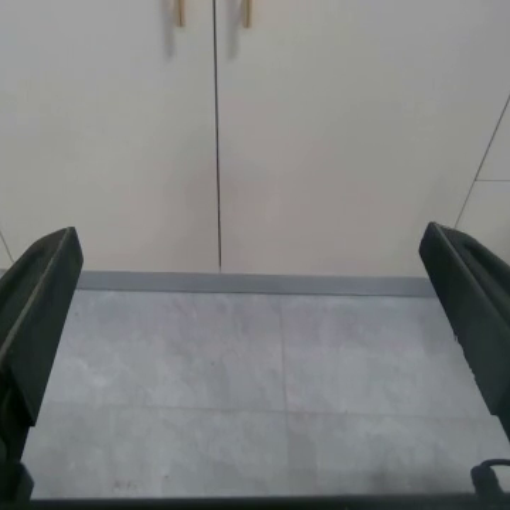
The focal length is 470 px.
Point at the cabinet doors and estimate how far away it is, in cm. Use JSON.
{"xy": [336, 128], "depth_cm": 70.8}
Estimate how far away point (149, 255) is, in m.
0.911
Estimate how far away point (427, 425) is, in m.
0.826
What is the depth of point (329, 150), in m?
0.737
